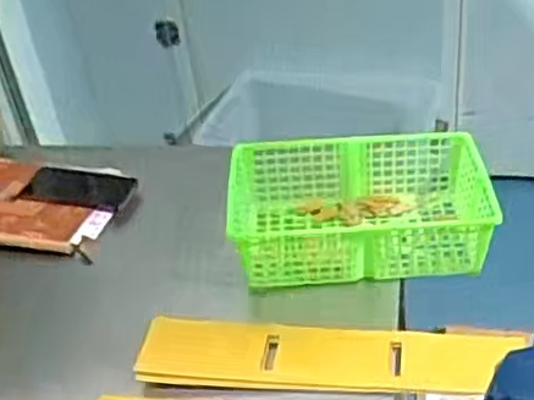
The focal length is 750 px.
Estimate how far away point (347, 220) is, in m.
0.965
